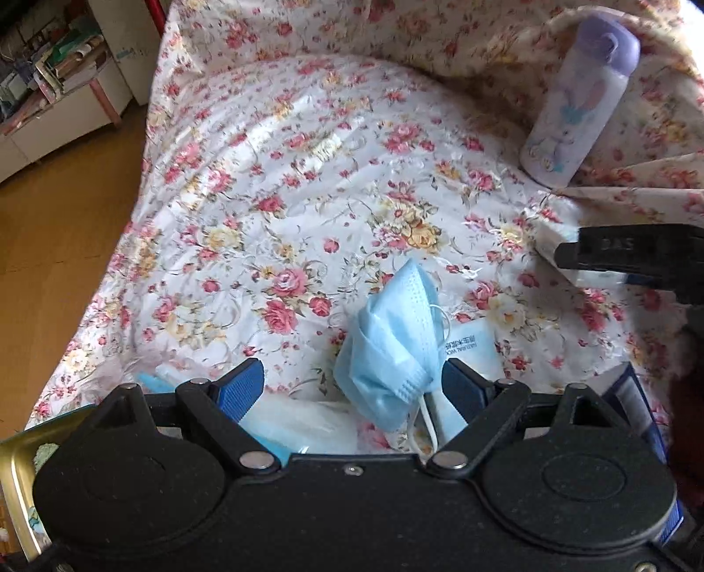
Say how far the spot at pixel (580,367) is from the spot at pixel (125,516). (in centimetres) Roughly 27.0 cm.
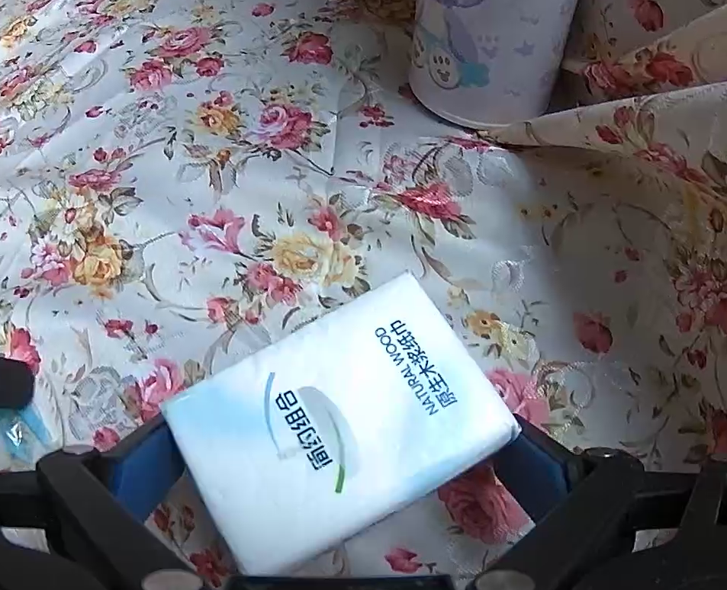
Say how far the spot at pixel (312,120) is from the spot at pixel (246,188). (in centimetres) Roughly 4.5 cm.
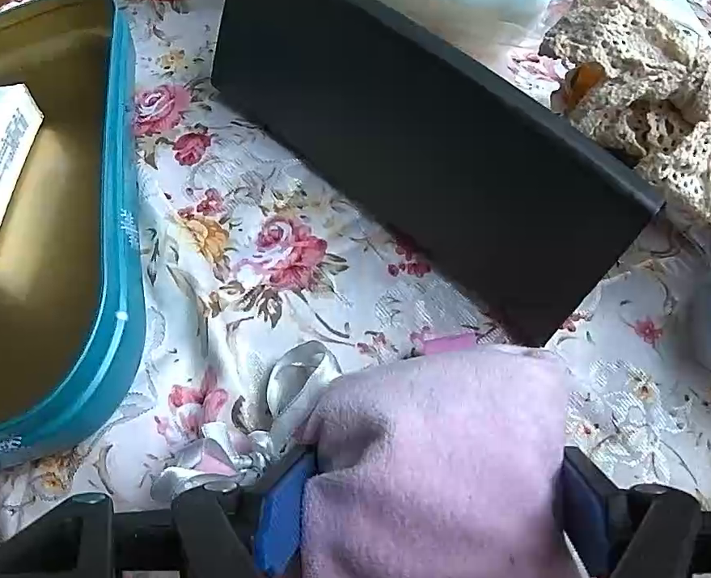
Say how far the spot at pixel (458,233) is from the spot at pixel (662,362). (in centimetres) Roughly 8.3 cm.
